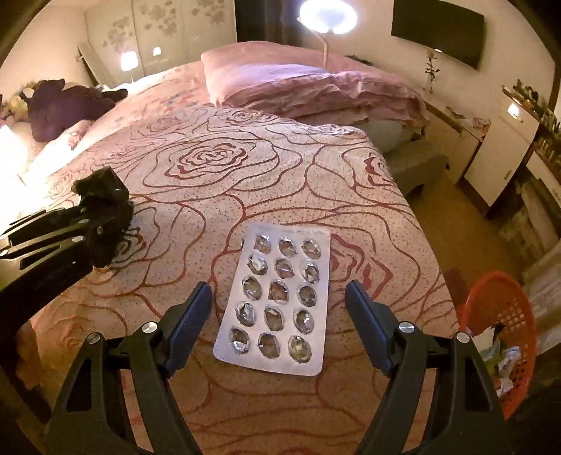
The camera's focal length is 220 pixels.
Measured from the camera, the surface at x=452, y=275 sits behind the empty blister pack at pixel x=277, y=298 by 22.6 cm.
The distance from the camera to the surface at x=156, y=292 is 11.8 cm.
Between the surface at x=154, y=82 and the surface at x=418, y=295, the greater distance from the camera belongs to the surface at x=154, y=82.
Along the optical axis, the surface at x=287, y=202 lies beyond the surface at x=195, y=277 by 3.8 cm.
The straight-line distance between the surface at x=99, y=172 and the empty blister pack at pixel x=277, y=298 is 14.6 cm.
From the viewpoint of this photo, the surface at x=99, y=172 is 10.6 cm away.
